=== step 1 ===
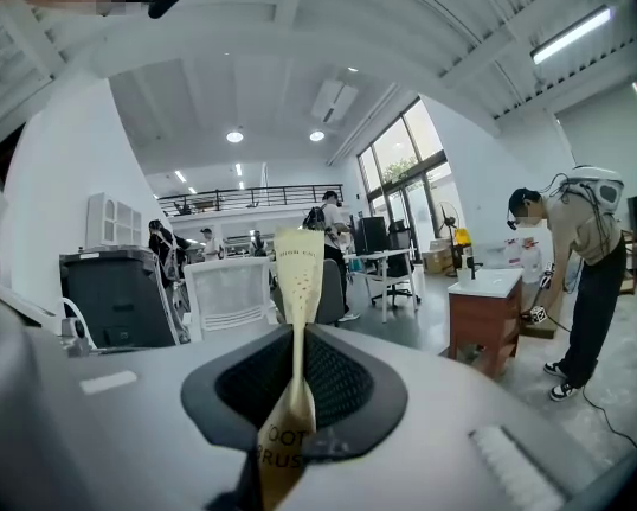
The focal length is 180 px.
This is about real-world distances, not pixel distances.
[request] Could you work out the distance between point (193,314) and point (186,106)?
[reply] I get 5.96 m.
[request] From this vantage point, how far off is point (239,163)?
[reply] Approximately 5.54 m.
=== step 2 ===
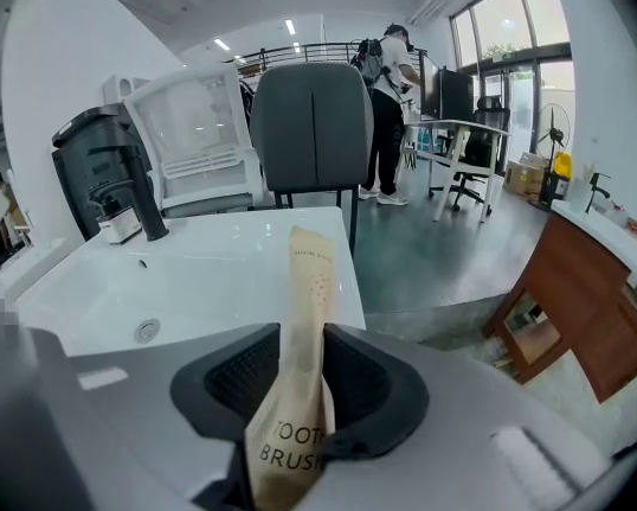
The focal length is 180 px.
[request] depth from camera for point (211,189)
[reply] I'd say 0.60 m.
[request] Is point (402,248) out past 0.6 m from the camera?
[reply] Yes
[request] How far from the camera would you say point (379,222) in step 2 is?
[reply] 1.33 m from the camera.
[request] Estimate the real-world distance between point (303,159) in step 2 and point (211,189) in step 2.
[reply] I get 0.38 m.
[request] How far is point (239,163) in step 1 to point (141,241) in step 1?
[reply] It's about 4.71 m.
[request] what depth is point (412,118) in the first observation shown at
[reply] Depth: 3.72 m.
